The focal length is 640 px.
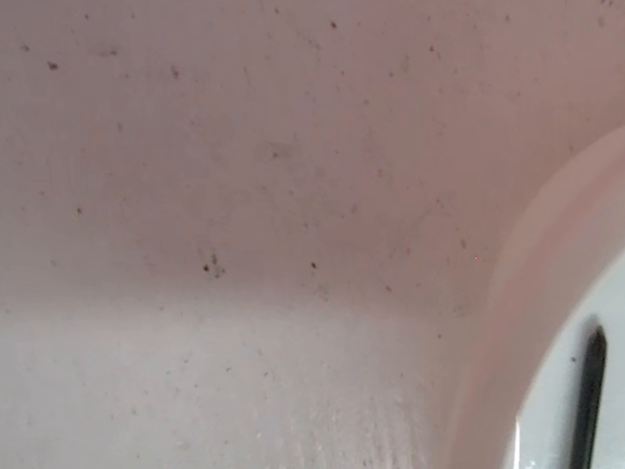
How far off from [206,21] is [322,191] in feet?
0.112

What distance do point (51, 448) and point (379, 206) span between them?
0.081 m

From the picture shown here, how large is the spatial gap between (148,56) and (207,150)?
1.8 cm

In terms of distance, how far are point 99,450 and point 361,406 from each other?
0.053 meters

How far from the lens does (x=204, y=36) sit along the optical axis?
0.120m

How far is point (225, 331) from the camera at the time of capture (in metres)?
0.132

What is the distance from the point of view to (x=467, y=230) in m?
0.119

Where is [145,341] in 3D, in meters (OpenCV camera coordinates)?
(-0.031, 0.019, 0.135)

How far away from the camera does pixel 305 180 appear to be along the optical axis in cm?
12.2

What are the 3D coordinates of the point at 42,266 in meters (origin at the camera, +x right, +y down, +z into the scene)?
(-0.048, 0.006, 0.134)

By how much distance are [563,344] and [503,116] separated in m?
0.044

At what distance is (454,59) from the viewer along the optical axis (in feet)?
0.371

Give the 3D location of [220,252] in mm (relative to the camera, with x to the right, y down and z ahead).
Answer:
(-16, 3, 128)

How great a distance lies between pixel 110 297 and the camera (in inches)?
5.26

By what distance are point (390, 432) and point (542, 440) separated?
0.103ft

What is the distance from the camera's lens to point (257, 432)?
0.444ft

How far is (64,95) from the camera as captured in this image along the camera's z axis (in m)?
0.126

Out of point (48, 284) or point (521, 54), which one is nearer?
point (521, 54)

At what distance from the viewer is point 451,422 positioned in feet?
0.415
